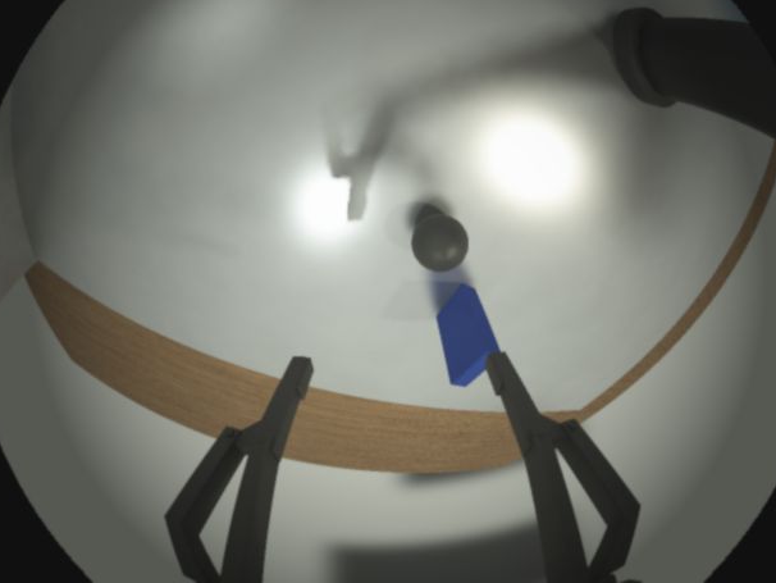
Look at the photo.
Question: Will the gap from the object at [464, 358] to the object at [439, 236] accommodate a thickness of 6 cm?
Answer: no

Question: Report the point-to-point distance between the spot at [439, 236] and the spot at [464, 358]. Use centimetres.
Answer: 9

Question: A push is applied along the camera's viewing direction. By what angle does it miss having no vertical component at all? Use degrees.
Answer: 50

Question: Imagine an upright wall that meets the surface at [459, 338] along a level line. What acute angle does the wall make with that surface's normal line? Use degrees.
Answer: 90

